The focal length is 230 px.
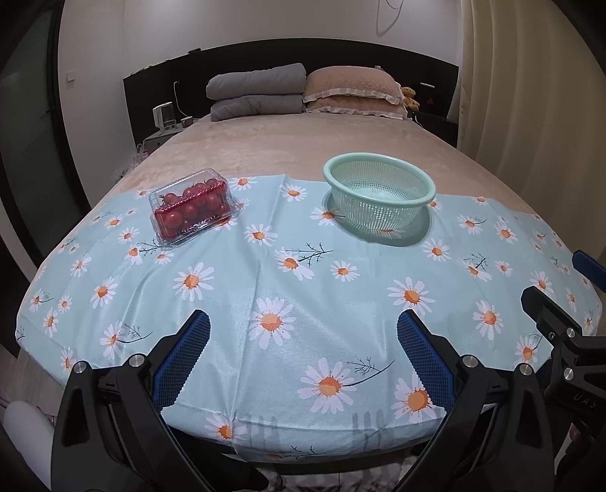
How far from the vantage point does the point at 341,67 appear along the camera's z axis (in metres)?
1.227

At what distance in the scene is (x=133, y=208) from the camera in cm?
46.4

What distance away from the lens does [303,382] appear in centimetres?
21.4

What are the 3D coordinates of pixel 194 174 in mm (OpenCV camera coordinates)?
(-219, -146, 421)

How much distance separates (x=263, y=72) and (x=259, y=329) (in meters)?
1.473

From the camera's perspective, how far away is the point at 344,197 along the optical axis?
0.360m

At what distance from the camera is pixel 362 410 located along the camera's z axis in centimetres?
19.2

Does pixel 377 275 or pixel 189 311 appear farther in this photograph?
pixel 377 275

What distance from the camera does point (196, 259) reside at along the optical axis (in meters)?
0.329

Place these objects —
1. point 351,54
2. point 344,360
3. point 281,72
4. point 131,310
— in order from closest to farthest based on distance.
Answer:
point 344,360
point 131,310
point 281,72
point 351,54

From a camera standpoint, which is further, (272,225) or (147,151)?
(147,151)

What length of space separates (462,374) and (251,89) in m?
1.538

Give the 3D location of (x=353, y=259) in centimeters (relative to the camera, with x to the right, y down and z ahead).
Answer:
(7.5, 1.9, 33.6)

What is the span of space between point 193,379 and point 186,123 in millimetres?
1764

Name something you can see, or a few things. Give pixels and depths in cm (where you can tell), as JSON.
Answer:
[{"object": "mint green mesh basket", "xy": [380, 178]}, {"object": "daisy-print cloth", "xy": [235, 288], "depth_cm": 29.0}]

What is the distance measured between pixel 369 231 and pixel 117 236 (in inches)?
19.75

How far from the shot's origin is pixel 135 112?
4.882 ft

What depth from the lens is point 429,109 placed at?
1.512m
